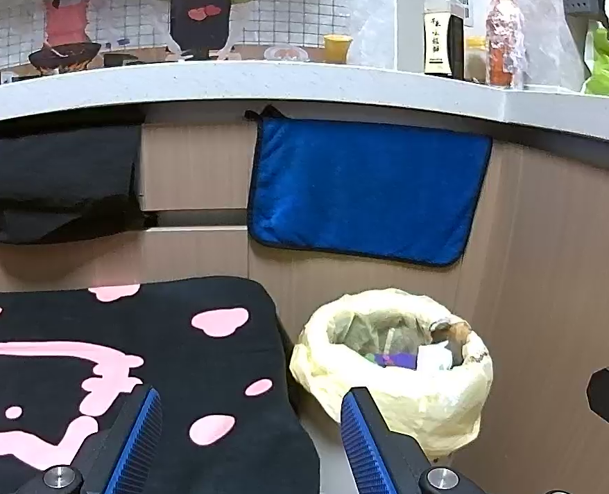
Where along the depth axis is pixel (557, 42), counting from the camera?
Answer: That's 71.9 centimetres.
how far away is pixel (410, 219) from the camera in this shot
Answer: Around 65.6 centimetres.
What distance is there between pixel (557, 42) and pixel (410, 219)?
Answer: Roughly 55.5 centimetres in a straight line.
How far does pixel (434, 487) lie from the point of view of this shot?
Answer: Around 7.4 centimetres.
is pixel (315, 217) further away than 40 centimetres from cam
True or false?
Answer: True
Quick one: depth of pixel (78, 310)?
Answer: Pixel (78, 310) sits about 54.1 centimetres away.
